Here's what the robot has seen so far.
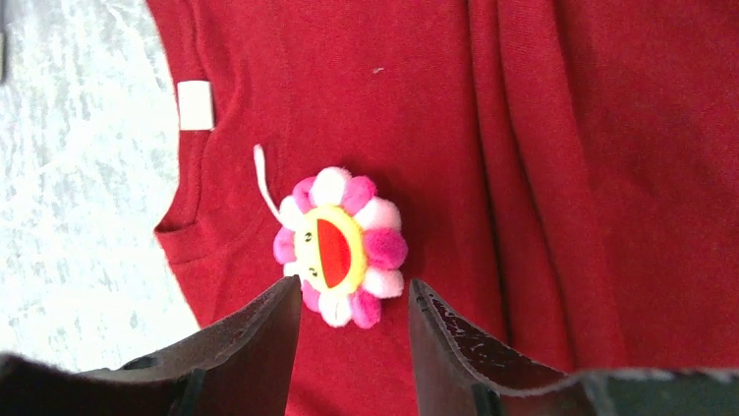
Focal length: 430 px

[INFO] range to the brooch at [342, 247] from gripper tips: 32 mm
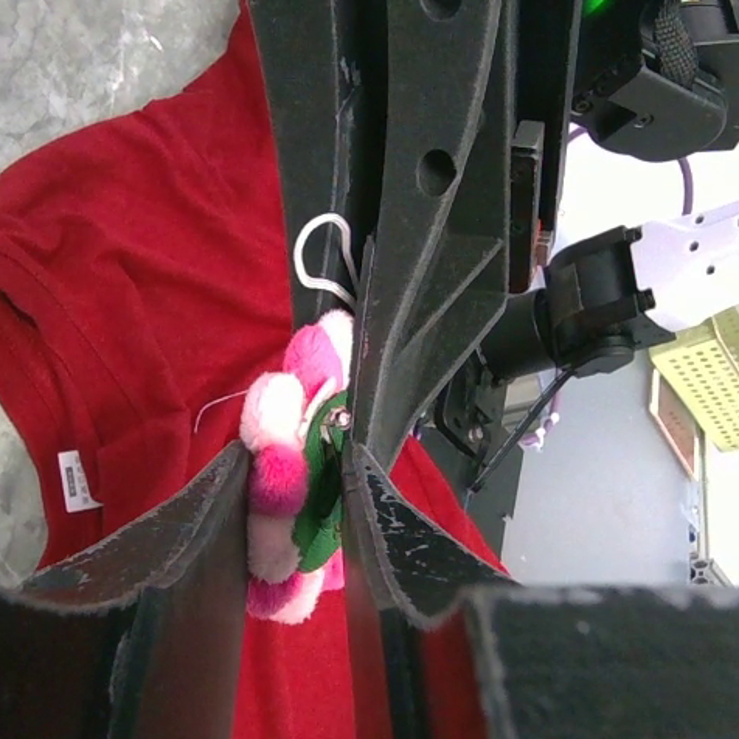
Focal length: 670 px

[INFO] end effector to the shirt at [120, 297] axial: 141 mm
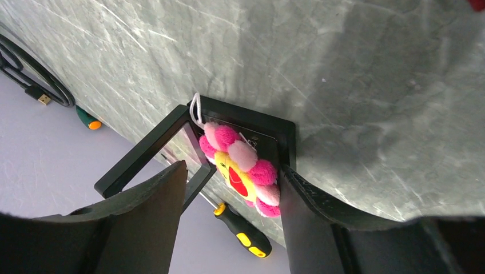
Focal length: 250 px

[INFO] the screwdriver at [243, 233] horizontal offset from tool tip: 9 mm to the right
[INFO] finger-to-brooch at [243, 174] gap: 16 mm
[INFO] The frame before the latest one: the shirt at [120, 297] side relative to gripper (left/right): left
